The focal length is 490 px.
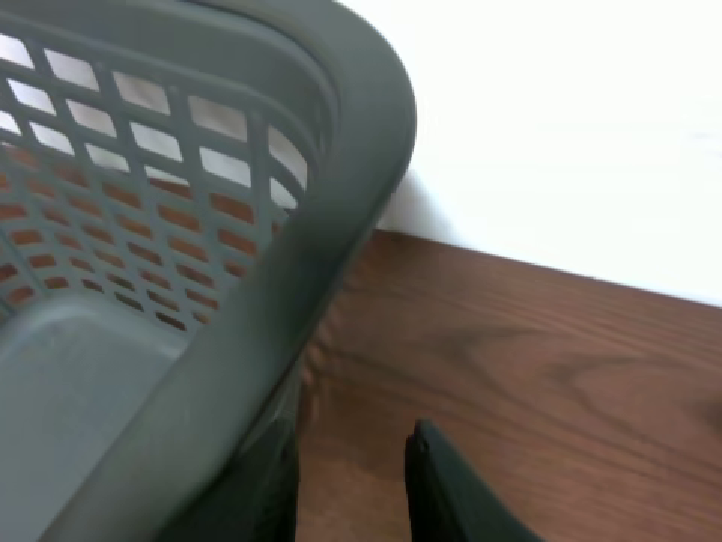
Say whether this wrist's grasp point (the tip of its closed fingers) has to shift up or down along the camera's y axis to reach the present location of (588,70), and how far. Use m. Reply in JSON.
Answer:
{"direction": "up", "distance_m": 0.157}

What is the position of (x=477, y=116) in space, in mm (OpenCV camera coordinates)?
(82, -109, 347)

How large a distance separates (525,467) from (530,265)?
17.9cm

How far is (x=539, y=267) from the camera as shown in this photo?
44.2 centimetres

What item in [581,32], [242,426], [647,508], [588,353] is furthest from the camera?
[588,353]

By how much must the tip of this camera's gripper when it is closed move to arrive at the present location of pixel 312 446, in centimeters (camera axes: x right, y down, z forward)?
(-3.1, 8.9, 24.6)

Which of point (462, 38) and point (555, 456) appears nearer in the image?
point (462, 38)

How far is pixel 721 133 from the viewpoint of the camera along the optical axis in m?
0.311

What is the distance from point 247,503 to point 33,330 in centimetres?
35.5

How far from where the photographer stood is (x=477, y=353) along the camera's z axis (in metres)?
0.390

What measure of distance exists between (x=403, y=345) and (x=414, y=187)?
132mm

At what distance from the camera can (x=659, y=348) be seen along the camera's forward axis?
399mm

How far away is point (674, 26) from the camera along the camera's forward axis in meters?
0.272

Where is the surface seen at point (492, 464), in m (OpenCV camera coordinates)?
(0.091, 0.134, 0.340)

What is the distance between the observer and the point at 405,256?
444mm

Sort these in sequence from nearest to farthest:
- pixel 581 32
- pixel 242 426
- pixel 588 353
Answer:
pixel 242 426 → pixel 581 32 → pixel 588 353

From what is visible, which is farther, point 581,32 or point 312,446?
point 312,446

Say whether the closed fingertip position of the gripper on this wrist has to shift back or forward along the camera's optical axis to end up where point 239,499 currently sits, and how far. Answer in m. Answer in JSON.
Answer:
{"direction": "back", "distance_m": 0.032}

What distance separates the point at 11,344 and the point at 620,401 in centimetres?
44.6

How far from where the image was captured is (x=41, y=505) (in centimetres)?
28.4

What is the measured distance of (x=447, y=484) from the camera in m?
0.066

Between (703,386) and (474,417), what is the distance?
0.602 ft

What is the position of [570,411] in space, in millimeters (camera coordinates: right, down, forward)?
(155, 104, 365)

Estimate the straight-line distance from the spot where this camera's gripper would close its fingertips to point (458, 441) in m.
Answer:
0.277

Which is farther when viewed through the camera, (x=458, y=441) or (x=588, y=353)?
(x=588, y=353)

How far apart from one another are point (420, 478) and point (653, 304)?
422 mm

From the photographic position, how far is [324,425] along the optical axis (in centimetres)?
35.0
